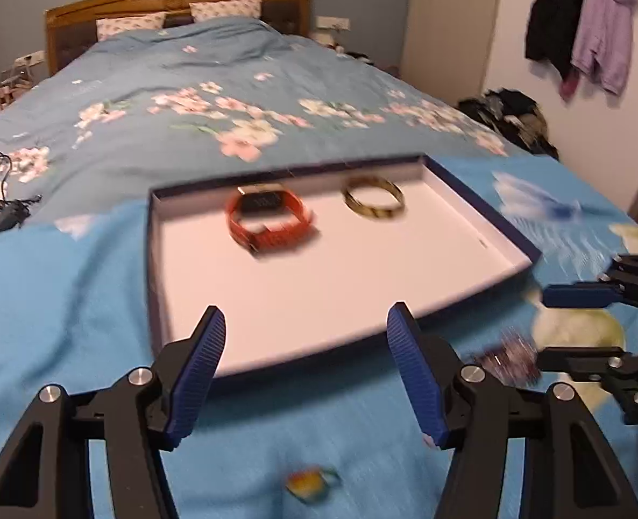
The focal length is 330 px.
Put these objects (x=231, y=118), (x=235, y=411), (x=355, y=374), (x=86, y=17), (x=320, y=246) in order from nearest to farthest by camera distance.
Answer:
(x=235, y=411), (x=355, y=374), (x=320, y=246), (x=231, y=118), (x=86, y=17)

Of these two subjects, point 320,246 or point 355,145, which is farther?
point 355,145

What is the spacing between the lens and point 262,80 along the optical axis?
96.2cm

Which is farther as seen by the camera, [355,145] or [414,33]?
[414,33]

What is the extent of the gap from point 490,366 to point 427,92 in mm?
2467

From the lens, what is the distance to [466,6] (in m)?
1.514

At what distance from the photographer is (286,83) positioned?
96.1 cm

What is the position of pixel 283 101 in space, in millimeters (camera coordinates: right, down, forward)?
(-93, -424, 819)

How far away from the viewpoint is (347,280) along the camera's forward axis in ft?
0.801

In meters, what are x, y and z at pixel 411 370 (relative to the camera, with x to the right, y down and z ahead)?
(0.028, 0.034, 0.093)

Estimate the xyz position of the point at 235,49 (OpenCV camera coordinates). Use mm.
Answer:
(-398, -999, 1321)

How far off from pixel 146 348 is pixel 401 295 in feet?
0.583

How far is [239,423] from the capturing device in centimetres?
15.9

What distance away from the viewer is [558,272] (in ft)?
0.887

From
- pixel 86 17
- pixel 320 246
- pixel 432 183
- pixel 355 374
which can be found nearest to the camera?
pixel 355 374

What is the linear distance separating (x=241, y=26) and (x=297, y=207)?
1.750 meters

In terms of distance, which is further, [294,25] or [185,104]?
[294,25]

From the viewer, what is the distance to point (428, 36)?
6.375 feet

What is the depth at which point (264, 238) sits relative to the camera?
24.9cm

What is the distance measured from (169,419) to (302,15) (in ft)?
7.706

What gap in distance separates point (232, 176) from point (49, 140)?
0.693m

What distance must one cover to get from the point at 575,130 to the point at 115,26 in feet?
8.471

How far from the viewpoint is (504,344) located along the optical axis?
0.669ft
